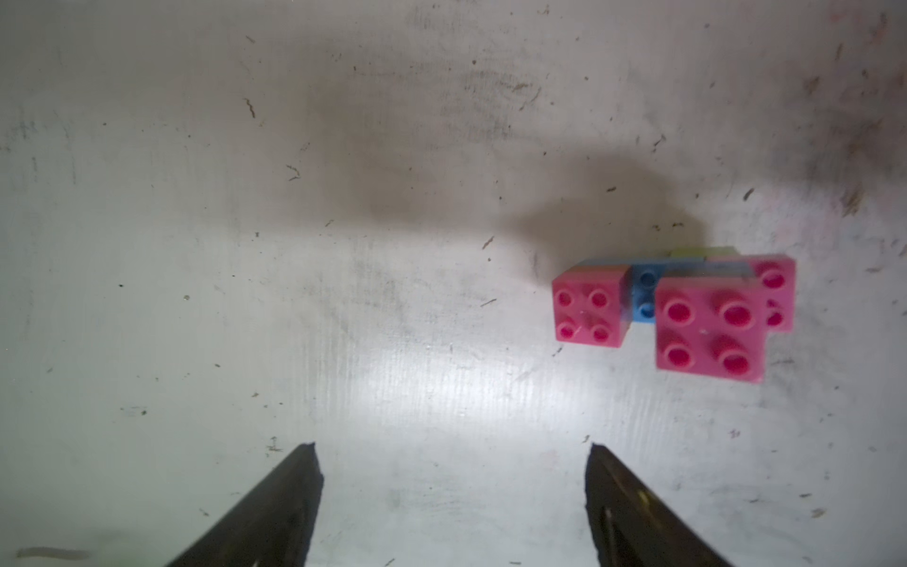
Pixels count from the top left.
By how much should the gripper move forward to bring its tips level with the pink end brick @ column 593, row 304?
6.9 centimetres
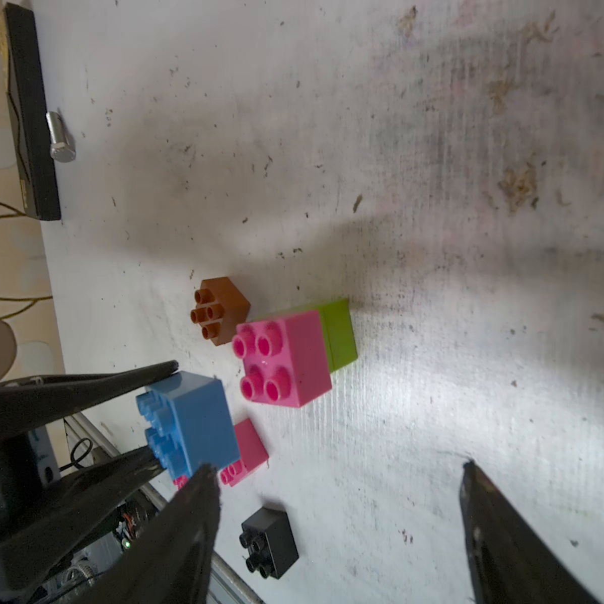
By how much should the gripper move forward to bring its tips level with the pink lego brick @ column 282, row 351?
4.1 centimetres
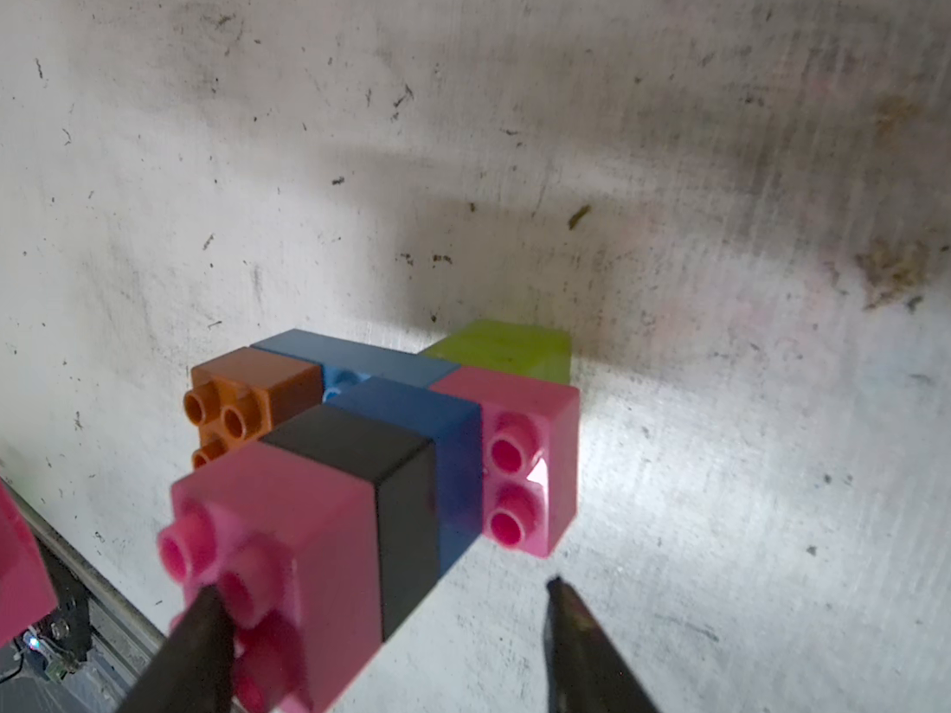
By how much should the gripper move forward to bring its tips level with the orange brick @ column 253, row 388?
6.5 centimetres
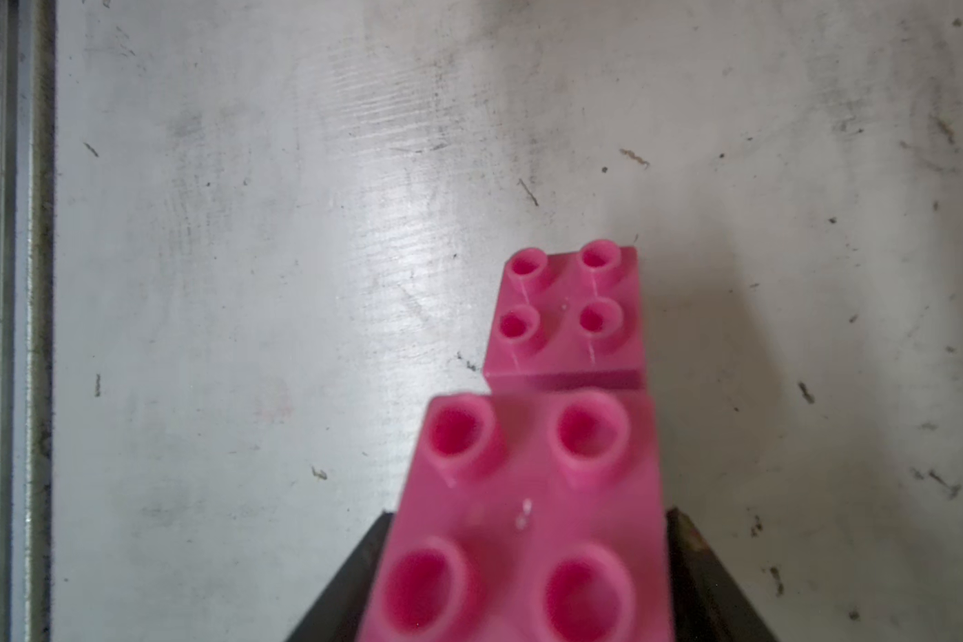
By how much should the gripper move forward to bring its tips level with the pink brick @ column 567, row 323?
1.3 centimetres
